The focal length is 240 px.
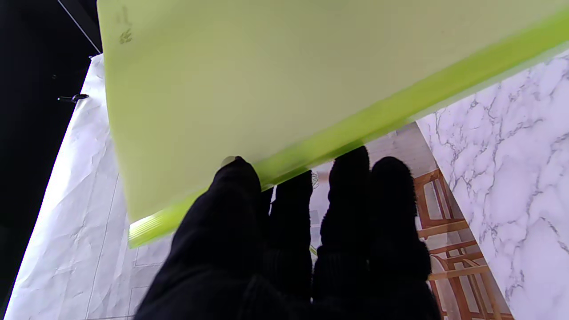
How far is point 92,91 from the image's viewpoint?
909 mm

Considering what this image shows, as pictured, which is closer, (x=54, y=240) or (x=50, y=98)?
(x=54, y=240)

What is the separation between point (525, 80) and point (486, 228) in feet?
0.71

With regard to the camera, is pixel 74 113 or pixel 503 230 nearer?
pixel 503 230

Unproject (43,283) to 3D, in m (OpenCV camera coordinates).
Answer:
(-0.592, 0.286, 0.598)

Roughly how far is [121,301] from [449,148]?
2.495 feet

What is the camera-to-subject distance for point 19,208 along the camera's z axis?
200.7 centimetres

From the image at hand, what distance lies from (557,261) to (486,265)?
11.01 inches

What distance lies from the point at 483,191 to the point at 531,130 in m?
0.12

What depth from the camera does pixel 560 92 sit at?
0.761 ft

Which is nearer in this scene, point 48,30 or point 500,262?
point 500,262

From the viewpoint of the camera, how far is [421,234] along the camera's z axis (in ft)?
1.92

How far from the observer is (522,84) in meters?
0.27

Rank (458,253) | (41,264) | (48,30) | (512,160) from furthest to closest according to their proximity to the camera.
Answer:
(48,30)
(41,264)
(458,253)
(512,160)

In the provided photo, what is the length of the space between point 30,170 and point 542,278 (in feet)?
10.41

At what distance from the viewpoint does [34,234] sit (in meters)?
0.66

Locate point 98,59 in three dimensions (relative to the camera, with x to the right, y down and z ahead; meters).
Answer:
(-0.736, -0.450, 0.978)

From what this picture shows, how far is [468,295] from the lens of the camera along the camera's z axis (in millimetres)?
512

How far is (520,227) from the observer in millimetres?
302

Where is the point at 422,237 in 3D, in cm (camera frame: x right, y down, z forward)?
(34.5, 16.2, 58.4)

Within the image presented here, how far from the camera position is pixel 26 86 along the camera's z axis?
89.25 inches

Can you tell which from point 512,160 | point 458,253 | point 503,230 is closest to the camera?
point 512,160

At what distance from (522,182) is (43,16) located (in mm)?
3634
